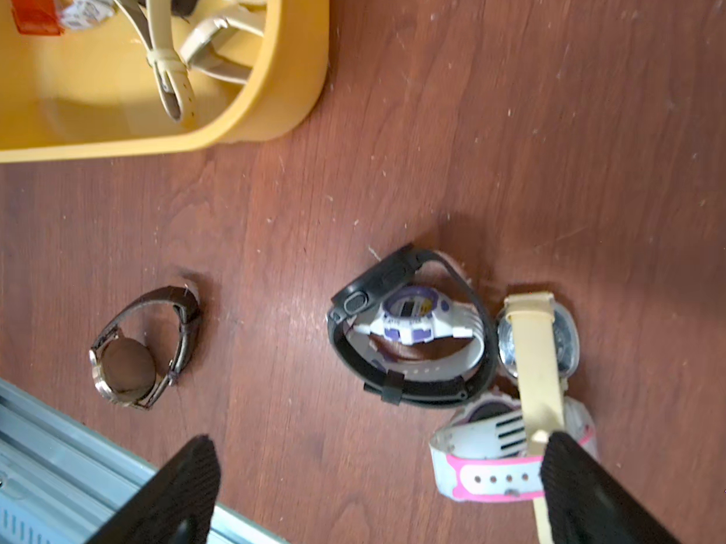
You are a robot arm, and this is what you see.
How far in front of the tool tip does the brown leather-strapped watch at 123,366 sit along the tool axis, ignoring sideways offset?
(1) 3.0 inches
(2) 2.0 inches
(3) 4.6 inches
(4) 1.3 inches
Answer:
(3) 4.6 inches
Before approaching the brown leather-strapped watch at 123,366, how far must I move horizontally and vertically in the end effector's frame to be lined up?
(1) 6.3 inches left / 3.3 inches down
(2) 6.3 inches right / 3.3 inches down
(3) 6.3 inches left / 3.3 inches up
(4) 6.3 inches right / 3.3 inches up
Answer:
(1) 6.3 inches left / 3.3 inches down
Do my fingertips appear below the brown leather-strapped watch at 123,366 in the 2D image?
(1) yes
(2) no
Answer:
(1) yes
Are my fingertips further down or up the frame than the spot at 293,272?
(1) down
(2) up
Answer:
(1) down
